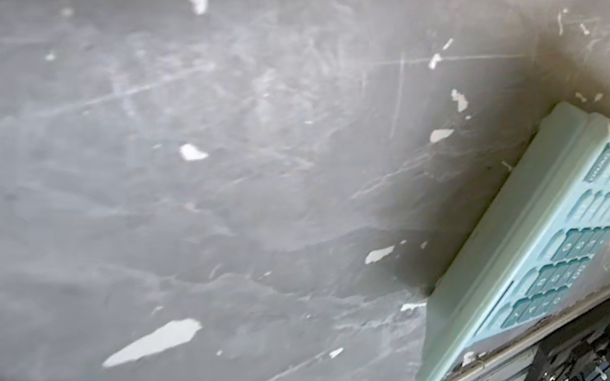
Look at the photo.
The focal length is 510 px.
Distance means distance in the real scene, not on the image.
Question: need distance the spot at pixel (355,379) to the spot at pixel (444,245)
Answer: 8.1 centimeters or so.

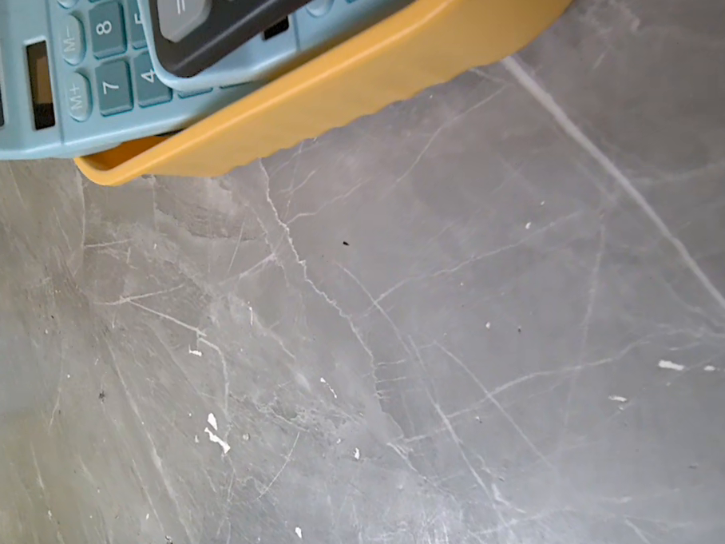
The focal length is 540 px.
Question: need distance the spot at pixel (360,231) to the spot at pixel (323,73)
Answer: 8.9 centimeters or so.

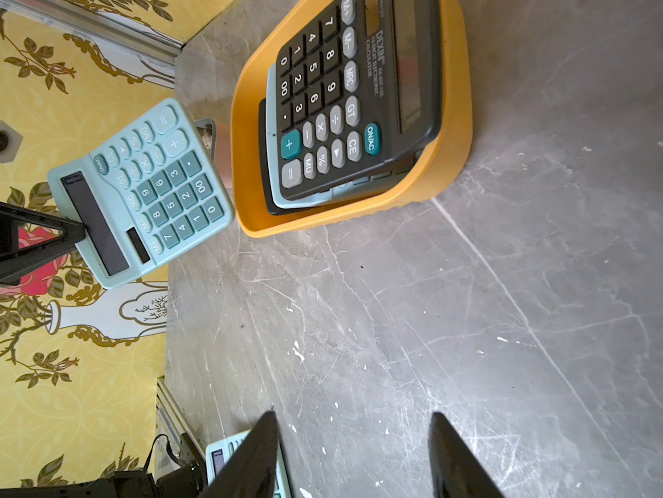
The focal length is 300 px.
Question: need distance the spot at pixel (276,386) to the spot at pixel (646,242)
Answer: 37.7 centimeters or so.

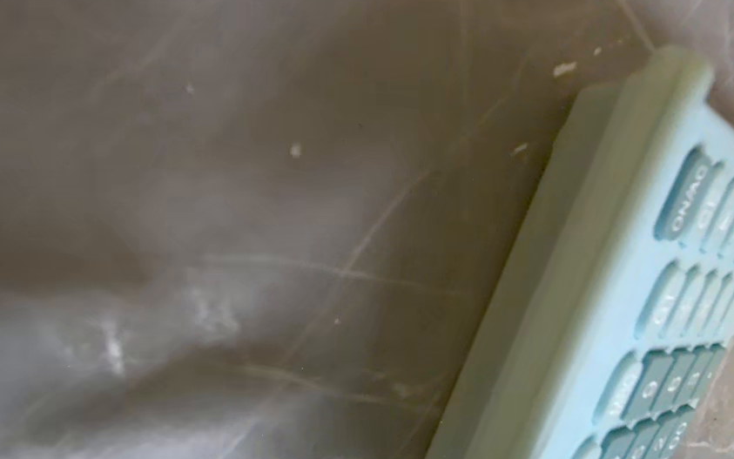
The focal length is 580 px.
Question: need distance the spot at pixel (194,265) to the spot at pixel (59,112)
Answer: 2.7 centimeters or so.

